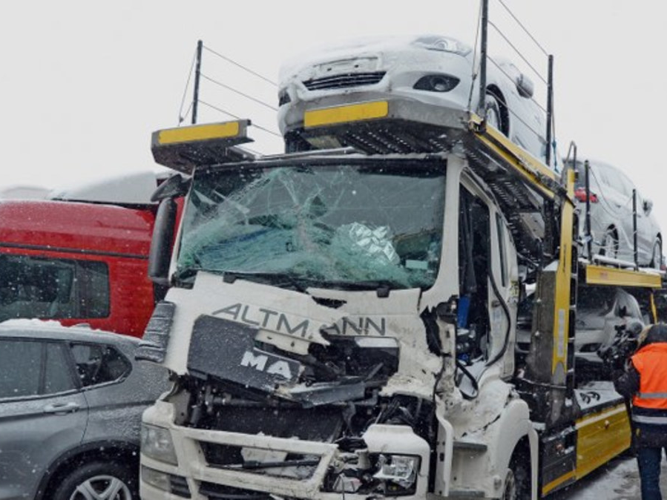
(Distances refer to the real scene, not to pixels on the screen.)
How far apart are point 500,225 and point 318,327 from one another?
177 cm

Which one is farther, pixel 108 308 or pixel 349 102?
pixel 108 308

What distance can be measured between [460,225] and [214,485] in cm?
203

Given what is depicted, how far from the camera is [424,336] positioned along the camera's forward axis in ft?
14.3

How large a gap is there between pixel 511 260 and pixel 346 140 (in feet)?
5.37

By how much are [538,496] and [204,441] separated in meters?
2.58

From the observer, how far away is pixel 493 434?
456 cm

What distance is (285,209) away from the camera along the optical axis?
16.4 ft

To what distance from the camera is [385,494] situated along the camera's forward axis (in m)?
3.87

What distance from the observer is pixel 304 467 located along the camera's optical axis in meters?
4.05

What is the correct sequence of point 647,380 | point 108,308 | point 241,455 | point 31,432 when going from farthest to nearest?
1. point 108,308
2. point 647,380
3. point 31,432
4. point 241,455

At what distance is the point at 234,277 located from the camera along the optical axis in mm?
4814

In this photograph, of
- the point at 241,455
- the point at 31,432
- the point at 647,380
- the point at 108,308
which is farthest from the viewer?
the point at 108,308

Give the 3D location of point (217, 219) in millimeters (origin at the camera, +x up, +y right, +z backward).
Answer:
(201, -758, -5216)

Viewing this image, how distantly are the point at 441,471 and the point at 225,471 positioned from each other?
3.67ft

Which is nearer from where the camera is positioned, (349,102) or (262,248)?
(262,248)

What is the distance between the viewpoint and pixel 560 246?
20.3ft

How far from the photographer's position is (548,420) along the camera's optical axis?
5.88 m

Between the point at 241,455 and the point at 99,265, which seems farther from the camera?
the point at 99,265

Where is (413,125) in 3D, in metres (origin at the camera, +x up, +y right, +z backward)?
(0.69, 0.44, -4.46)

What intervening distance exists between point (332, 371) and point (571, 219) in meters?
3.09

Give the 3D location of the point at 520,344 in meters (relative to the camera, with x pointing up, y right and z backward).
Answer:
(-0.70, 1.39, -6.00)

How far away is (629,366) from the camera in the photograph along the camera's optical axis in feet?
20.6
